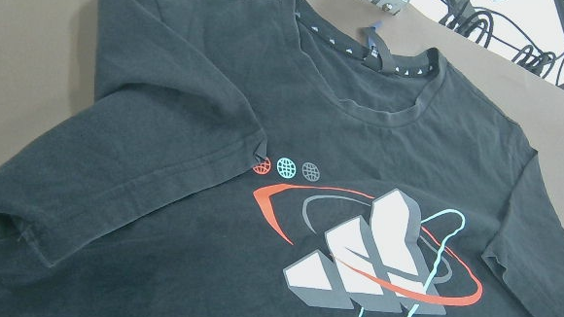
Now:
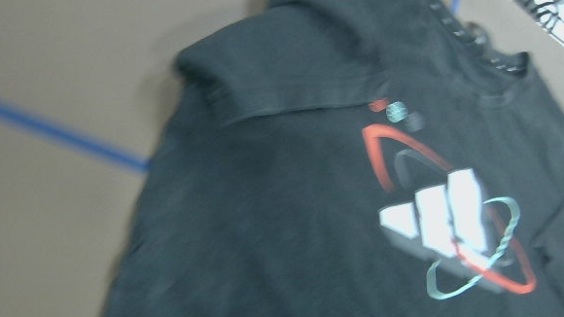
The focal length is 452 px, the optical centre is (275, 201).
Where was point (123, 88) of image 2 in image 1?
out of view
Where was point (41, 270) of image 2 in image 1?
out of view
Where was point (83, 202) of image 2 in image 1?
out of view
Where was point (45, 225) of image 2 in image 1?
out of view
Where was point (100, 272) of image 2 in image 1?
out of view
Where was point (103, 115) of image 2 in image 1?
out of view
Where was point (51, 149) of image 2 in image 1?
out of view
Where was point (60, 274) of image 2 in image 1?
out of view
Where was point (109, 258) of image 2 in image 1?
out of view
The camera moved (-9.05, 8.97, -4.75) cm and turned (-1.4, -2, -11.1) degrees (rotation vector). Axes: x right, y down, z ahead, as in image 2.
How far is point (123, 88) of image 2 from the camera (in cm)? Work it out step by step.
Match in image 1: out of view, so can't triangulate
Depth by eye ≈ 28.6 cm
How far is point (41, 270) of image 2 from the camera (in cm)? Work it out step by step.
Match in image 1: out of view, so can't triangulate
Depth by eye ≈ 24.7 cm
